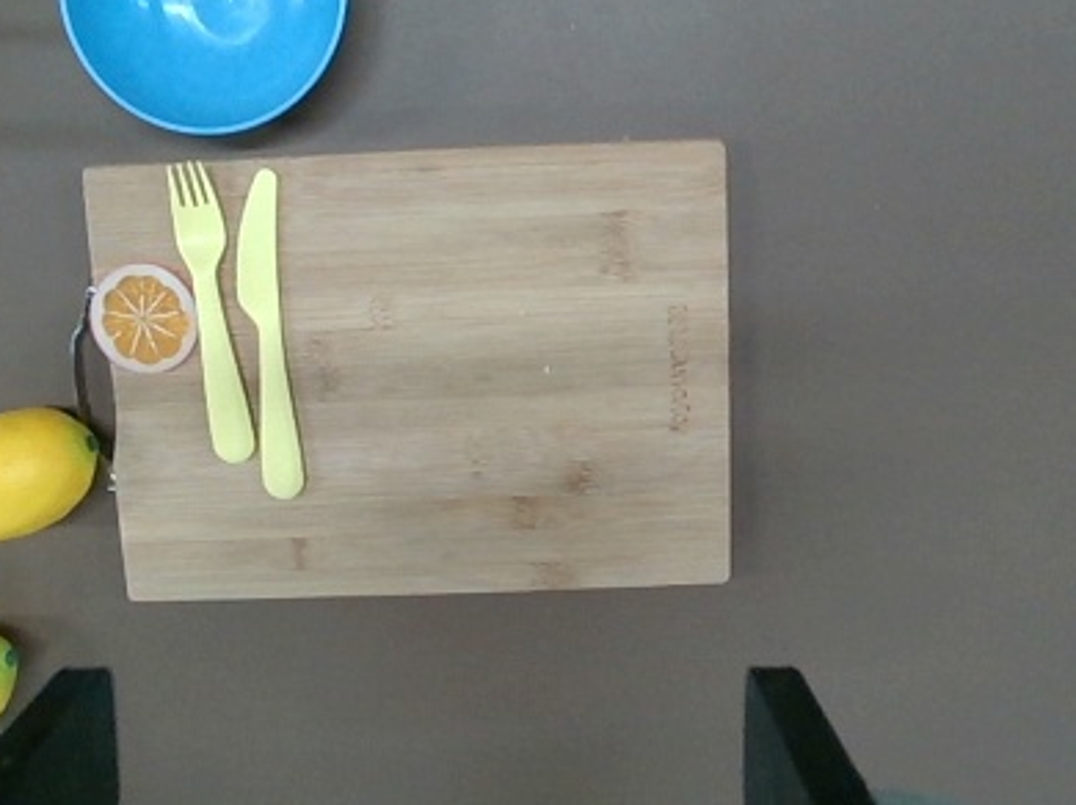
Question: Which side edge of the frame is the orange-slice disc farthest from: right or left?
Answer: Right.

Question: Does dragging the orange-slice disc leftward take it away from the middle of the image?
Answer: Yes.

